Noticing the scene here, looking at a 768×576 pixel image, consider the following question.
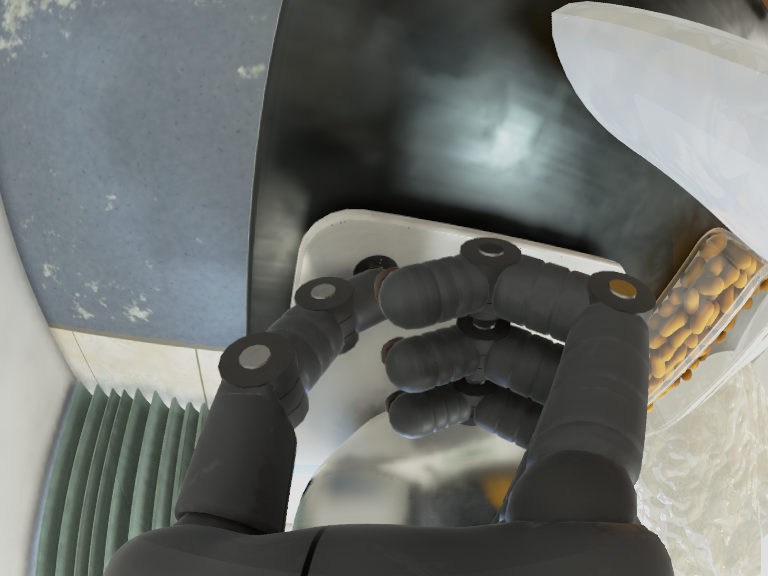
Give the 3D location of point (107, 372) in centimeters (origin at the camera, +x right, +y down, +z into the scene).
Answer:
(-65.6, 20.0, 68.8)

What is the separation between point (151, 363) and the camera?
0.685 m

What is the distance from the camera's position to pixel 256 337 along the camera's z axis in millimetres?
97

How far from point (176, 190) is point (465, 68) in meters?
0.474

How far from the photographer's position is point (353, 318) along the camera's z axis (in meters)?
0.118

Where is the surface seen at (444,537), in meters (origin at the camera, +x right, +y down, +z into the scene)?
(0.007, 0.027, 0.034)

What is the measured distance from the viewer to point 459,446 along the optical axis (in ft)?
0.470

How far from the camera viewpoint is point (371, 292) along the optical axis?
0.395 ft

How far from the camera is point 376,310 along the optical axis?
0.121 meters

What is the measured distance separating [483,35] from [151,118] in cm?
45.4

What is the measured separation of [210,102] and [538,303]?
0.458m

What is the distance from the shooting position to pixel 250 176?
462mm

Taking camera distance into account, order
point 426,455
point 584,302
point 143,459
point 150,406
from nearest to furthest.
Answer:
point 584,302 < point 426,455 < point 143,459 < point 150,406

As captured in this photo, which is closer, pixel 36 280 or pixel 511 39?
pixel 511 39

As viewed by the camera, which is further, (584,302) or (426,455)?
(426,455)

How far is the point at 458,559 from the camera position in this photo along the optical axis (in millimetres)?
29

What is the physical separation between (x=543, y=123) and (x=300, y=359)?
0.400ft

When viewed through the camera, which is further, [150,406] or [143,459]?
[150,406]

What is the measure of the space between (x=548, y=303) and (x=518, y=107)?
8.4 cm

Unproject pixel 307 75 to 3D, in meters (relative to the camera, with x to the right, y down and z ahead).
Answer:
(-0.025, -0.068, 0.104)

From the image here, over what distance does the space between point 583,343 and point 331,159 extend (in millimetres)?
102

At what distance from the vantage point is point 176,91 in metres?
0.362

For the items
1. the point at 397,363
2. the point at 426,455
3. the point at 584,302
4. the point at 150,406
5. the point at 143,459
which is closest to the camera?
the point at 584,302
